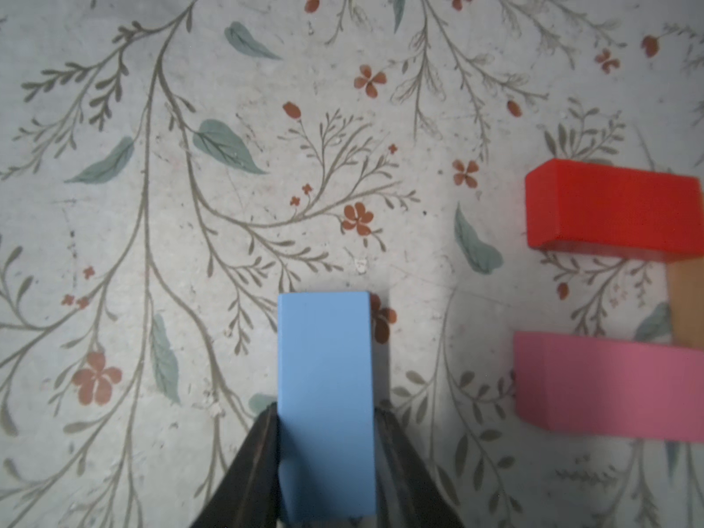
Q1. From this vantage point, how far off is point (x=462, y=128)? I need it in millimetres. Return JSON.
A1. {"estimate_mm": 129}

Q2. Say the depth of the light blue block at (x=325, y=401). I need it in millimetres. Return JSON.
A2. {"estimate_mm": 88}

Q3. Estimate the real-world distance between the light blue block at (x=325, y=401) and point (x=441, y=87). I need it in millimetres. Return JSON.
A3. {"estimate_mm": 127}

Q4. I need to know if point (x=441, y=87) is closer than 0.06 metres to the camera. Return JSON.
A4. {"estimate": false}

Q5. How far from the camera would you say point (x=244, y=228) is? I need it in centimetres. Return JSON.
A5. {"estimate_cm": 10.8}

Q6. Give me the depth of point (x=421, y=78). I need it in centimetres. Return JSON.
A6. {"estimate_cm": 13.0}

